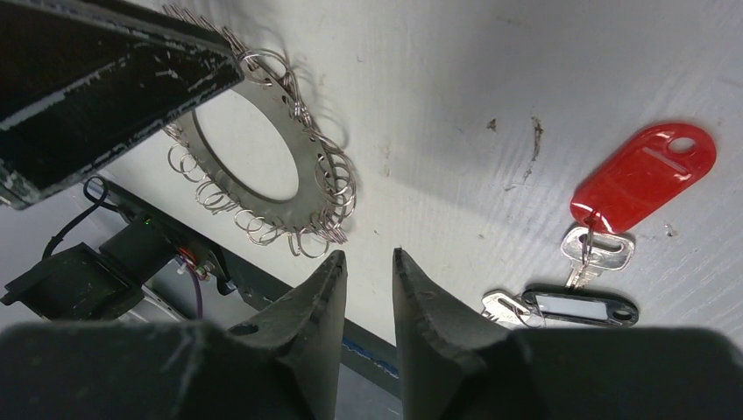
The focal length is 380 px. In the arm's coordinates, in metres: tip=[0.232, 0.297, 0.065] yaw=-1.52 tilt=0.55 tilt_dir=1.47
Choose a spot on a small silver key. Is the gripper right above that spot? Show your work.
Small silver key: pixel (612, 248)
Going straight down, the gripper lands at: (426, 183)
Gap right in the picture ≈ 0.081 m
Gap up in the picture ≈ 0.002 m
Picture right, in the arm's axes = (cos(yaw), sin(yaw)) = (cos(-1.52), sin(-1.52)) = (0.051, -0.999)
Picture up, in the arm's axes = (-sin(yaw), cos(yaw)) = (0.999, 0.051)
Move = gap right × picture right + gap up × picture up = 0.081 × (0.051, -0.999) + 0.002 × (0.999, 0.051) = (0.006, -0.081) m
New position = tip + move = (0.232, 0.297) + (0.006, -0.081) = (0.238, 0.216) m
Distance to move = √(0.006² + (-0.081)²) = 0.081 m
Lined up (within 0.02 m)? 0.081 ≥ 0.02, so no
